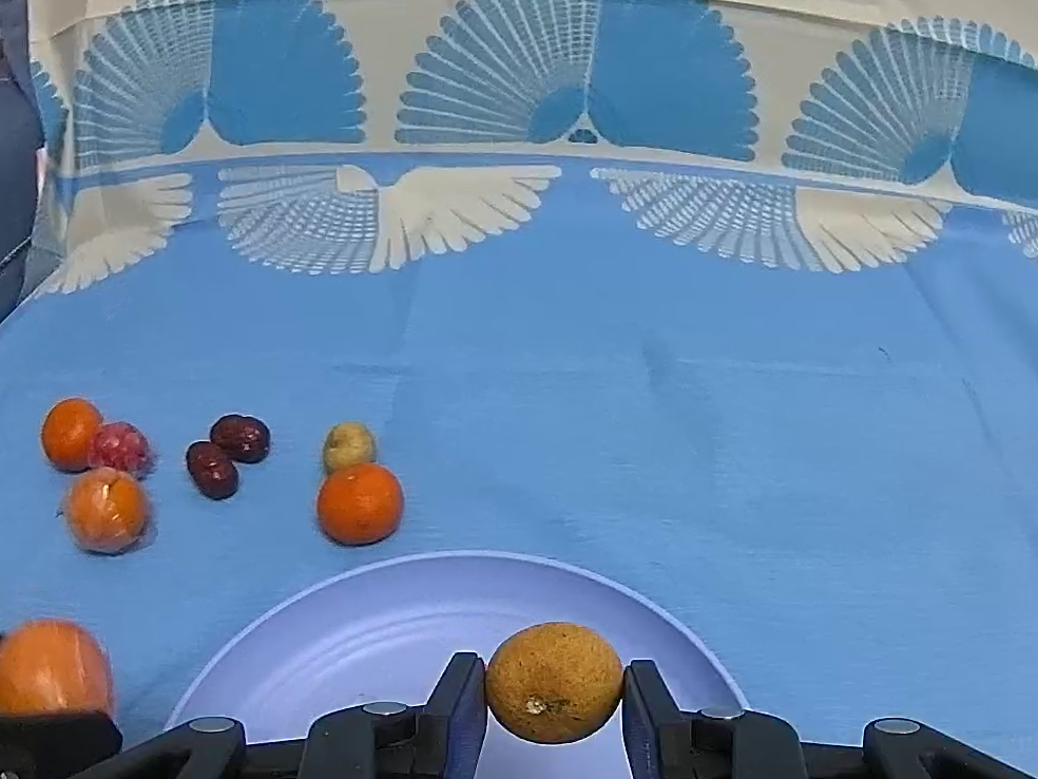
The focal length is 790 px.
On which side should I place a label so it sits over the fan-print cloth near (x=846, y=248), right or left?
right
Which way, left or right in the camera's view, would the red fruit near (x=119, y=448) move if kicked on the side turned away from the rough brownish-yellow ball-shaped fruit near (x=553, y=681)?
right
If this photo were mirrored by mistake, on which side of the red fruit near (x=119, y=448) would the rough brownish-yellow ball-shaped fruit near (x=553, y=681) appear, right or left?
left
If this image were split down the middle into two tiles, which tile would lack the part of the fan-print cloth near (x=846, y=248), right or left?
left
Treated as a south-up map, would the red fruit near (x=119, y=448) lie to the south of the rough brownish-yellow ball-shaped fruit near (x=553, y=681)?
yes
